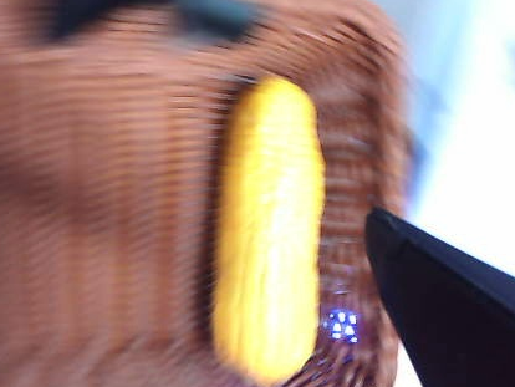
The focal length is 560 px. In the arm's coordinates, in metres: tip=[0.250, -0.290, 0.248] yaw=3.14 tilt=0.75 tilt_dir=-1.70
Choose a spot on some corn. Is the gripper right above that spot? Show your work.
Corn: pixel (268, 227)
Going straight down, the gripper lands at: (141, 289)
Gap right in the picture ~ 0.058 m
Gap up in the picture ~ 0.026 m
Picture right, in the arm's axes = (cos(yaw), sin(yaw)) = (cos(3.14), sin(3.14)) = (-1.000, 0.002)
Picture up, in the arm's axes = (-sin(yaw), cos(yaw)) = (-0.002, -1.000)
Move = gap right * picture right + gap up * picture up = 0.058 * (-1.000, 0.002) + 0.026 * (-0.002, -1.000) = (-0.058, -0.026) m
Goal = tip + move = (0.250, -0.290) + (-0.058, -0.026) = (0.192, -0.316) m
Length of the move = sqrt((-0.058)**2 + (-0.026)**2) = 0.064 m
Lined up (within 0.02 m)? 0.064 >= 0.02, so no
